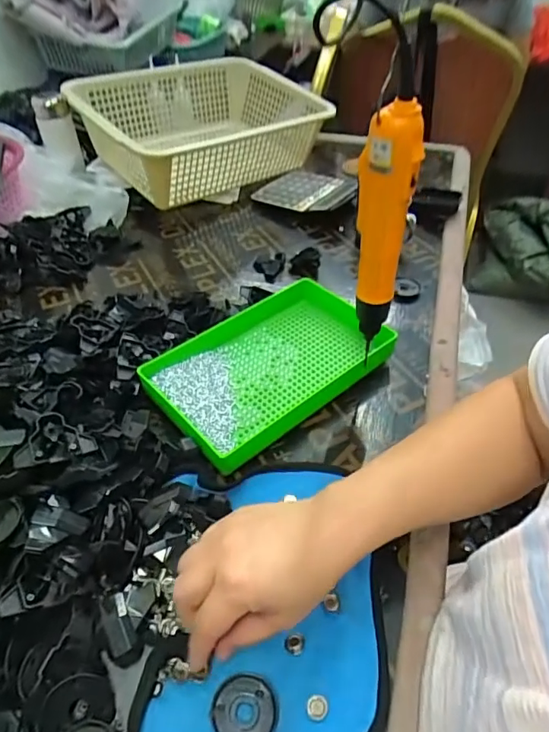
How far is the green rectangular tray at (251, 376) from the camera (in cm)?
53.3
